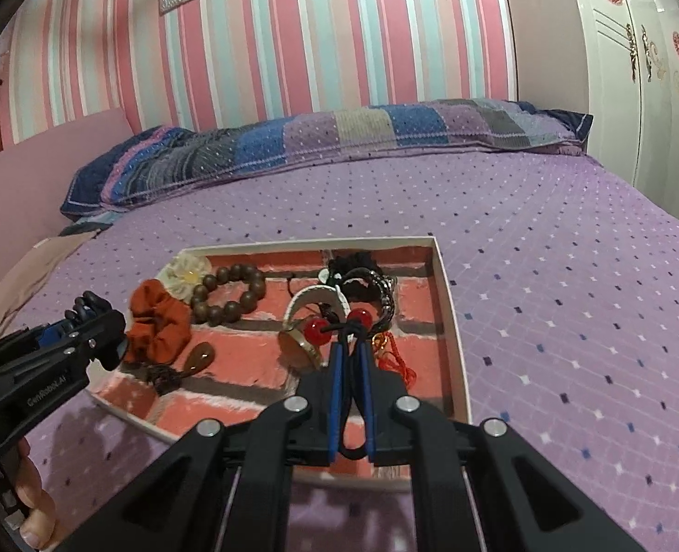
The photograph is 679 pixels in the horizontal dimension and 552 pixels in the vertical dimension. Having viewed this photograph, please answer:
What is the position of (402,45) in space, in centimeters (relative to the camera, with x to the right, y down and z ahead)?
(30.0, -115.4, 104.8)

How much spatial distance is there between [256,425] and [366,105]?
1.500 meters

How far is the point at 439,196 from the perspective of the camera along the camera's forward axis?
48.0 centimetres

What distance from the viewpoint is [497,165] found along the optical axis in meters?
0.638

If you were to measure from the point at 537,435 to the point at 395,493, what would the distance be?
104 millimetres

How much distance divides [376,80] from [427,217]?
3.861 feet

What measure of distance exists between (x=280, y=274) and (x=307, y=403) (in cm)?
26.6

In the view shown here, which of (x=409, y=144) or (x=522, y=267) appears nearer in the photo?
(x=522, y=267)

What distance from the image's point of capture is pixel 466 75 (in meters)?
1.106

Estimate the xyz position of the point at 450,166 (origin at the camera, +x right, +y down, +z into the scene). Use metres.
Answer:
(0.285, -0.284, 0.656)

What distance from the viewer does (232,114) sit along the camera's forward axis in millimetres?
1282

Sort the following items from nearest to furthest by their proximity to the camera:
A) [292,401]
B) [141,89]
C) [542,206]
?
[292,401], [542,206], [141,89]

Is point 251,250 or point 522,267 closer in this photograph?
point 522,267

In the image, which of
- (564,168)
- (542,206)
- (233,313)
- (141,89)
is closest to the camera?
(233,313)

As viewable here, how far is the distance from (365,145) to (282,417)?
0.820 metres

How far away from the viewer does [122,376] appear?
221 millimetres

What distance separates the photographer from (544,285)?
25.2 centimetres

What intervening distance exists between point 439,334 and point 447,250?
0.464 feet

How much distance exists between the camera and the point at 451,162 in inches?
27.01

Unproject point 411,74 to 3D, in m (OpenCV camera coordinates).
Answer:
(0.353, -1.017, 1.140)

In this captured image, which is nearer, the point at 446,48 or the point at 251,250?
the point at 251,250

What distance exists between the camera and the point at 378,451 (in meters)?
0.062

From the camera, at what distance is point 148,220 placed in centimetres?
66.9
